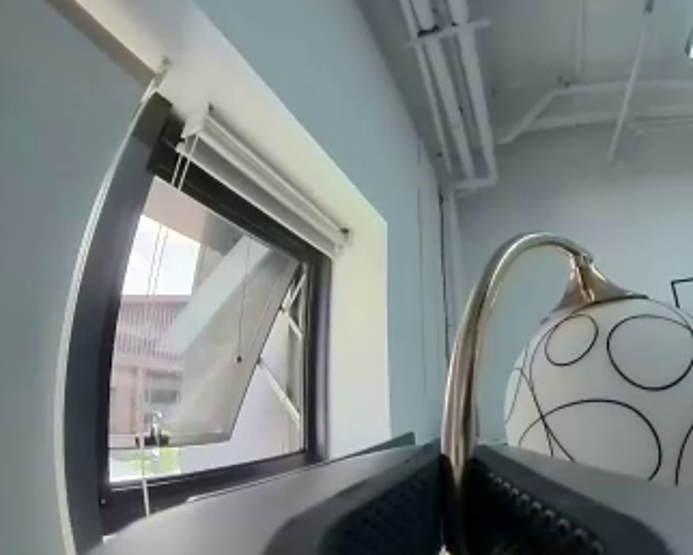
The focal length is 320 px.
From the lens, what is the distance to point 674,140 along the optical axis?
1807 millimetres

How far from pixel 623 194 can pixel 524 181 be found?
0.850m

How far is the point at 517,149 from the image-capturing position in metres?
2.406

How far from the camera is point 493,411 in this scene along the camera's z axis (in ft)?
6.348

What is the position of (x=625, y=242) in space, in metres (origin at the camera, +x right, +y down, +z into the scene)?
(2.070, -0.301, 1.851)

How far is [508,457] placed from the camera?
7.8 centimetres

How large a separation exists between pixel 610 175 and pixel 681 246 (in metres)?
0.843

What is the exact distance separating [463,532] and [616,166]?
3074 millimetres

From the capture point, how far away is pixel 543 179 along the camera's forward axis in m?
2.242

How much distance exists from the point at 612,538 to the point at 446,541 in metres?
0.058

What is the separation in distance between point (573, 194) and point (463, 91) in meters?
1.218

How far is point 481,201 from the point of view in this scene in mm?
2409

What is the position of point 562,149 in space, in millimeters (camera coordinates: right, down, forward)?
(1763, -1143, 2241)

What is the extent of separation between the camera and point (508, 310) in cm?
207.5

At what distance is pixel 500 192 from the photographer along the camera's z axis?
7.751ft

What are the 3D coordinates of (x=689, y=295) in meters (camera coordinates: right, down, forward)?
(2.337, 0.112, 1.431)

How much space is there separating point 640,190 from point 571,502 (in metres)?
3.027

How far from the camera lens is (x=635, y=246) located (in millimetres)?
1807
